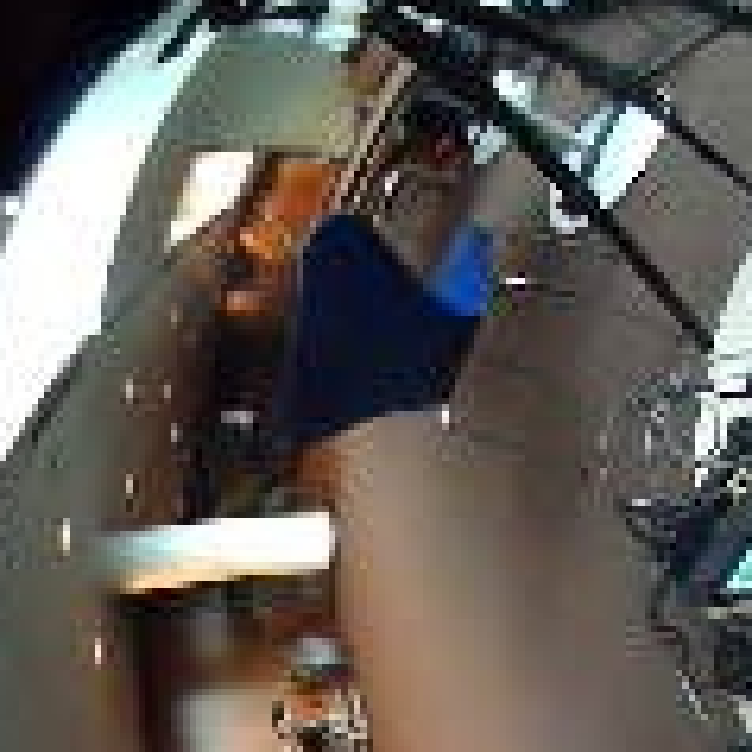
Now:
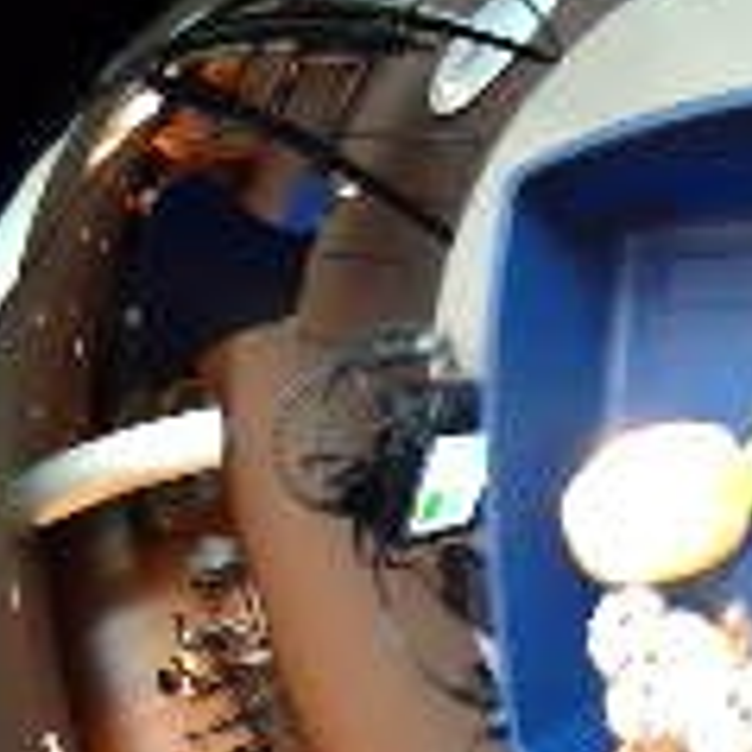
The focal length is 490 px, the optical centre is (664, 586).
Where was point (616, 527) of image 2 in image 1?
out of view
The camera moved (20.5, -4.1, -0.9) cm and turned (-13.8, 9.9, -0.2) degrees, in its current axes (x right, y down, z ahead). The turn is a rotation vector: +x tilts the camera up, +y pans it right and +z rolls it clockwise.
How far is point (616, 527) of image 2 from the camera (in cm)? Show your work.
Match in image 1: out of view, so can't triangulate
Depth by eye ≈ 26.7 cm
